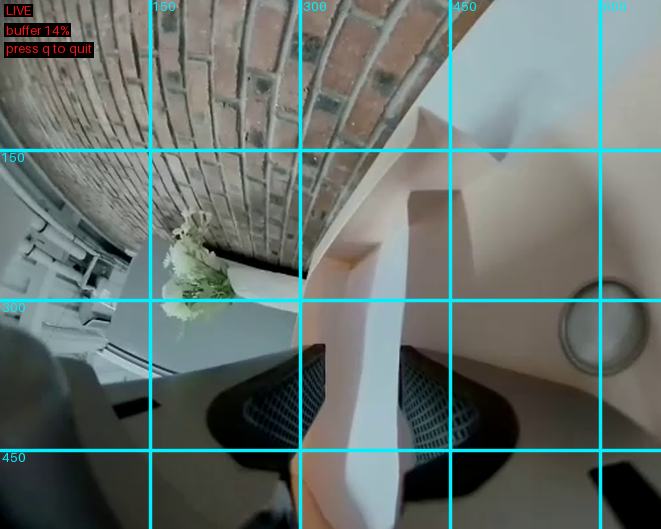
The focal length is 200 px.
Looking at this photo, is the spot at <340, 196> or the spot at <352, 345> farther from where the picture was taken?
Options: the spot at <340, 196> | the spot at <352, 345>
the spot at <340, 196>

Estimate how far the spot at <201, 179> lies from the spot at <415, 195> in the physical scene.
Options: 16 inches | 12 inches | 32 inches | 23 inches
23 inches

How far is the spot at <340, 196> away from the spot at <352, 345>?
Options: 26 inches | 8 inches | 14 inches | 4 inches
14 inches

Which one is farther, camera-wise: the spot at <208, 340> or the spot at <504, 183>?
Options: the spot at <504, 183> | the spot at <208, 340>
the spot at <208, 340>

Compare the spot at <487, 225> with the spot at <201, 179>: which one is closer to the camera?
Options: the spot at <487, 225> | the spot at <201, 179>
the spot at <487, 225>

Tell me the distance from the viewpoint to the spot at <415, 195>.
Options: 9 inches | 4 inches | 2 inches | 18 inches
4 inches

